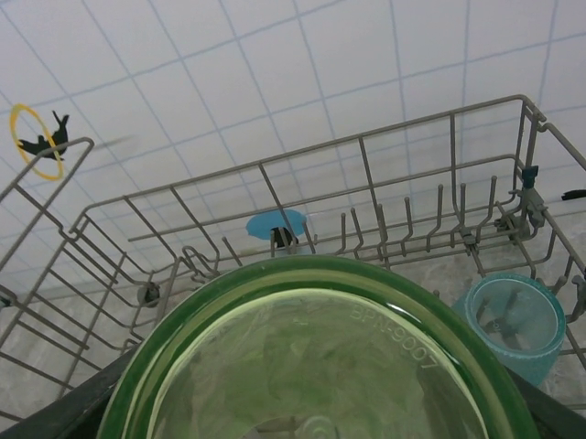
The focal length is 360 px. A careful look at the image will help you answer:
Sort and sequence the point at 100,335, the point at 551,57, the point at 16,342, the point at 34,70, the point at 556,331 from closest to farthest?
the point at 556,331
the point at 551,57
the point at 34,70
the point at 100,335
the point at 16,342

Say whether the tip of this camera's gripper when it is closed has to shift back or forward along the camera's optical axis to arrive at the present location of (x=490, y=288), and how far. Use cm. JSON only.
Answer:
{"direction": "forward", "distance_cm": 13.0}

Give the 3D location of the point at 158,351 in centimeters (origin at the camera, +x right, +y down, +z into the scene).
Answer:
(-2.7, 2.6, 7.0)

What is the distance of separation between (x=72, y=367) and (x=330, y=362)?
1.364ft

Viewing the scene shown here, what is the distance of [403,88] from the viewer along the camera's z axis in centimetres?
36.4

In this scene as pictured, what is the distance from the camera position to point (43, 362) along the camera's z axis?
50.5cm

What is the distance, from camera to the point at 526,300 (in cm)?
21.6

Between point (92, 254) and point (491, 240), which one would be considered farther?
point (92, 254)

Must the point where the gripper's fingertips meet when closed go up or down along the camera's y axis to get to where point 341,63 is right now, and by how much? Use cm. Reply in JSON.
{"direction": "up", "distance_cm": 18.9}

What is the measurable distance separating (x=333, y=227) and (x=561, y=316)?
0.318 m

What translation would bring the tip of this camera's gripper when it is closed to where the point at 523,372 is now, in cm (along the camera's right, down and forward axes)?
(13.1, 5.5, 11.2)

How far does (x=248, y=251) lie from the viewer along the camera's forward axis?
1.779 ft

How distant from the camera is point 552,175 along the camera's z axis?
0.426m

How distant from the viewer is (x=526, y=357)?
0.199 meters

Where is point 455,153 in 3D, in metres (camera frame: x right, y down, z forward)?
(0.184, -0.078, 0.413)

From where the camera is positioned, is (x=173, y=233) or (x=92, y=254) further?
(x=92, y=254)

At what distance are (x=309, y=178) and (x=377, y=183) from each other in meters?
0.084

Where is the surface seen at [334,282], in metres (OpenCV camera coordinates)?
(0.008, 0.013, 0.076)

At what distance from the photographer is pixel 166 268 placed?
53.6 centimetres

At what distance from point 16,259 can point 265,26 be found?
22.45 inches

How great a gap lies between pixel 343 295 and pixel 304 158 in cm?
36.6

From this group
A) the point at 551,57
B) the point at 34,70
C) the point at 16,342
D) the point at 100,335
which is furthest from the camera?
the point at 16,342

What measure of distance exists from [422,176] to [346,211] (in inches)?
4.46

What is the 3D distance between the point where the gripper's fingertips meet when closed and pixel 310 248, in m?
0.407

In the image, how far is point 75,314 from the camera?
0.557 m

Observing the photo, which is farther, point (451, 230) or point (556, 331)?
point (451, 230)

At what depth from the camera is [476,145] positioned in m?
0.404
